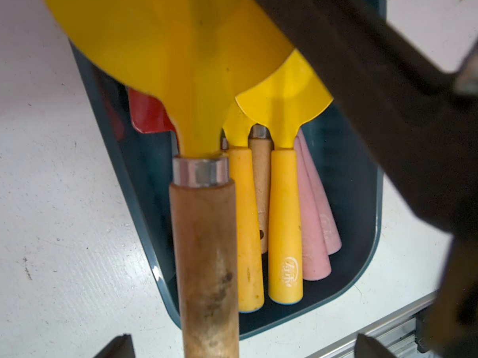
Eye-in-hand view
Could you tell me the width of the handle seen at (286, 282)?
Approximately 21 mm.
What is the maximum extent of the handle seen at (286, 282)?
Best guess, 98 mm.
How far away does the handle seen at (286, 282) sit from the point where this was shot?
About 180 mm from the camera.
